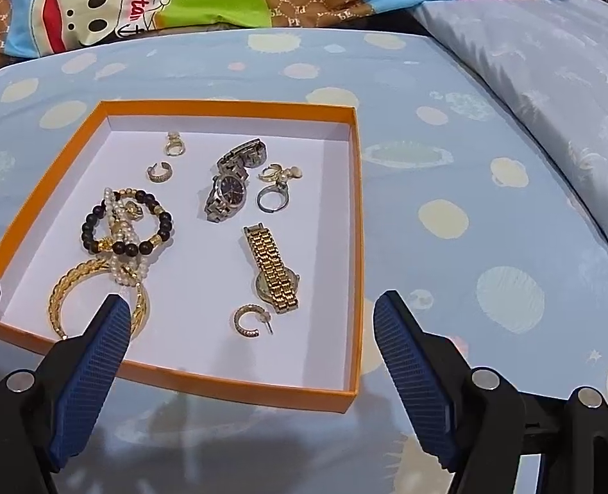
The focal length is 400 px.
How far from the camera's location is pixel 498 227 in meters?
0.254

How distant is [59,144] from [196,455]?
28.1cm

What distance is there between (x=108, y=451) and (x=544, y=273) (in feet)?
0.897

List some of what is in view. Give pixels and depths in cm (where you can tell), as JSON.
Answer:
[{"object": "dark beaded bracelet", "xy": [126, 223]}, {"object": "twisted gold bangle", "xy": [70, 294]}, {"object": "gold hoop earring", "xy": [251, 320]}, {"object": "gold link-band watch", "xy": [275, 268]}, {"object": "silver watch", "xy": [235, 182], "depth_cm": 25.3}, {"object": "orange-walled shallow box", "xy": [355, 256], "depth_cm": 22.4}]

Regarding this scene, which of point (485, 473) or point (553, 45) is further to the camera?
point (553, 45)

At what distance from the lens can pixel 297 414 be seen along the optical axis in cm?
17.8

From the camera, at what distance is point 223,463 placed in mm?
160

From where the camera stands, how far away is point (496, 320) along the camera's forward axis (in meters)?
0.210

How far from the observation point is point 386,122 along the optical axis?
32.3cm

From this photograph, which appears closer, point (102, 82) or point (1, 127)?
point (1, 127)

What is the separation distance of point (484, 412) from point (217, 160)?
255 mm

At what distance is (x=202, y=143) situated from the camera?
0.969 feet

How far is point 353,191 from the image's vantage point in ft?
0.837

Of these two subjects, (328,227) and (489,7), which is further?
(489,7)

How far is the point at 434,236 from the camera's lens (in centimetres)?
24.7

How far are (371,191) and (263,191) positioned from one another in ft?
0.242

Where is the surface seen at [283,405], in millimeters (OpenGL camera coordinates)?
(-8, -74, -176)

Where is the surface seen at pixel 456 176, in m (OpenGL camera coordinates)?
(0.117, 0.050, -0.284)
